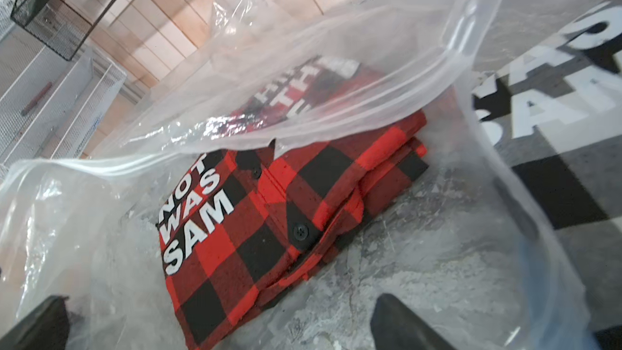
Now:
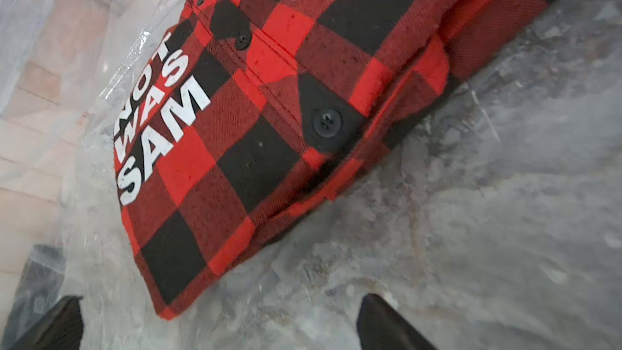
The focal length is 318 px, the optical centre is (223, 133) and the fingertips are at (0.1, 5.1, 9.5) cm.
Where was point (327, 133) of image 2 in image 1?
[300, 238]
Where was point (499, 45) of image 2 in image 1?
[392, 198]
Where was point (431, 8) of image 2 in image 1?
[349, 179]
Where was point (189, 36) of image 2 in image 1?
[220, 161]
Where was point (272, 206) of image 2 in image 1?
[269, 279]
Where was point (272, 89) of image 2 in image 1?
[271, 207]
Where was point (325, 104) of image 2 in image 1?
[300, 221]
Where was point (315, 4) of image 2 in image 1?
[297, 163]
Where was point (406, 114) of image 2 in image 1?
[343, 232]
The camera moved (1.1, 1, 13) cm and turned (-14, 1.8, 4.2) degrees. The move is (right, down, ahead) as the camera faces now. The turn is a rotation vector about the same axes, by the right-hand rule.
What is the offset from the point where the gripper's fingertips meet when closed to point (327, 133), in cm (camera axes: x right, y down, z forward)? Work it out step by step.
Match in image 1: (300, 238)
Lens distortion: small
With the camera's turn undone = (300, 238) rotated by (14, -1.8, -4.2) degrees = (291, 151)
Parallax in x = 291 - 327 = -36 px
Pixels from centre = 291 - 223 = 68 px
Depth = (focal length * move right - pixels from centre * move ahead) / parallax = (318 * 1.1 - 68 * 13) / (-36) = (349.8 - 884) / (-36) = -534.2 / (-36) = 14.8 cm
Right of the camera = (x - centre x) * depth / focal length = (327 - 223) * 14.8 / 318 = 4.8 cm
Down from the camera = (y - centre y) * depth / focal length = (133 - 133) * 14.8 / 318 = 0.0 cm
From the fingertips = (right, down, depth) - fingertips = (4.8, 0.0, 14.8) - (0.1, 5.1, 9.5) = (4.7, -5.1, 5.3) cm
Would closing now pinch that exact spot? no
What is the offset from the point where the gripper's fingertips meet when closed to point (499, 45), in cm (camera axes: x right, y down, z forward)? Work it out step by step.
Match in image 1: (392, 198)
Lens distortion: small
With the camera's turn undone = (392, 198) rotated by (14, -1.8, -4.2) degrees = (378, 107)
Parallax in x = 378 - 499 = -121 px
Pixels from centre = 378 - 223 = 155 px
Depth = (focal length * move right - pixels from centre * move ahead) / parallax = (318 * 1.1 - 155 * 13) / (-121) = (349.8 - 2015) / (-121) = -1665.2 / (-121) = 13.8 cm
Right of the camera: about 12.0 cm
Down from the camera: about -3.6 cm
From the fingertips = (right, down, depth) - fingertips = (12.0, -3.6, 13.8) - (0.1, 5.1, 9.5) = (11.9, -8.7, 4.3) cm
Would closing now pinch that exact spot? no
